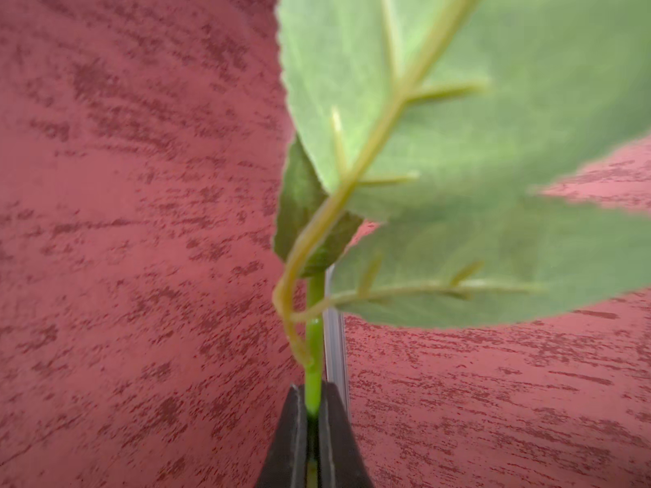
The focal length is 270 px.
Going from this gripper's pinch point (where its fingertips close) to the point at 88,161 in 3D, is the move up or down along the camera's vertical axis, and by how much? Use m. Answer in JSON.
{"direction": "up", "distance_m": 0.104}

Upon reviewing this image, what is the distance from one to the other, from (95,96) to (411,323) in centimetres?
24.8

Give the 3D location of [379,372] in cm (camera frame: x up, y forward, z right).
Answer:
(-22.7, 52.6, 9.9)

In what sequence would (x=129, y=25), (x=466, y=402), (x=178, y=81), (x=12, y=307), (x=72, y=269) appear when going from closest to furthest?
(x=12, y=307) → (x=72, y=269) → (x=129, y=25) → (x=178, y=81) → (x=466, y=402)

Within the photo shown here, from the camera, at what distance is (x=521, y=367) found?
0.423 metres

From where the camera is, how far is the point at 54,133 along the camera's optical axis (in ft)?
0.546

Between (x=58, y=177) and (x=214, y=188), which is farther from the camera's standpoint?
(x=214, y=188)

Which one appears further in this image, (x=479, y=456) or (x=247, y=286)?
(x=479, y=456)

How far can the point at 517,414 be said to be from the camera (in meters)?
0.436

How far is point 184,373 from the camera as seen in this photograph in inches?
9.88

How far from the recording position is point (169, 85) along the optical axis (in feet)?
0.779

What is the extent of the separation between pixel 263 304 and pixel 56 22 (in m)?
0.298

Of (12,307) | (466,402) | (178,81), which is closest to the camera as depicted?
(12,307)

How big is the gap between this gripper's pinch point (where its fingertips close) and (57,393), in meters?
0.186

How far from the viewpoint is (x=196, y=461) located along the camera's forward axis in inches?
10.32

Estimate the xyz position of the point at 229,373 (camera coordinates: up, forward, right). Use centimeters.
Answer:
(-13.6, 30.4, -10.8)

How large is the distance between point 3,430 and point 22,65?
19.8 centimetres

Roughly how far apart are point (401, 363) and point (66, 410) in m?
0.461

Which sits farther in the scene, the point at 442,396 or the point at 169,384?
the point at 442,396

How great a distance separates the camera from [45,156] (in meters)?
0.162

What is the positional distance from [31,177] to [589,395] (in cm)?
63.2

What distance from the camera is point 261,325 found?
0.353 meters

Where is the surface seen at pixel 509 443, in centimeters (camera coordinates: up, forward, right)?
(-29.5, 44.9, 28.9)

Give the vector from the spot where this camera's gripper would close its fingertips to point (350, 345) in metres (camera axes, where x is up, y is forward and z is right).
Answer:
(-0.135, 0.446, 0.052)

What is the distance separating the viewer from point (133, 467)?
0.687 ft

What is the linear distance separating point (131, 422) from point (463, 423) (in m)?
0.490

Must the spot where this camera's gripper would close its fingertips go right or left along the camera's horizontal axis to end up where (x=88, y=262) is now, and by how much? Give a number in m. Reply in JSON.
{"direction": "left", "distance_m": 0.161}
